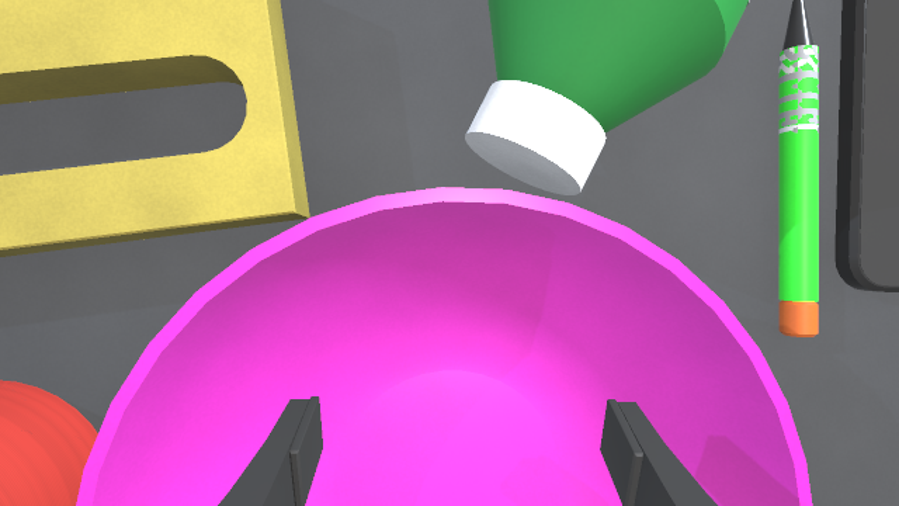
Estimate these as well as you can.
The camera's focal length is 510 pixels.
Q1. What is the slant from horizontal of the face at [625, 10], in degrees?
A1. Roughly 33°.

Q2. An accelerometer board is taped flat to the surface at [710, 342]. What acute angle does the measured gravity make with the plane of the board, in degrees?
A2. Roughly 23°.

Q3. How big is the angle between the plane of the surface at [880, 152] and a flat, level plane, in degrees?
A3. Roughly 0°.

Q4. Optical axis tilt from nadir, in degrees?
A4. Roughly 5°.

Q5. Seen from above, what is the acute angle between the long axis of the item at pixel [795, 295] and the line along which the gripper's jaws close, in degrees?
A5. Roughly 89°.

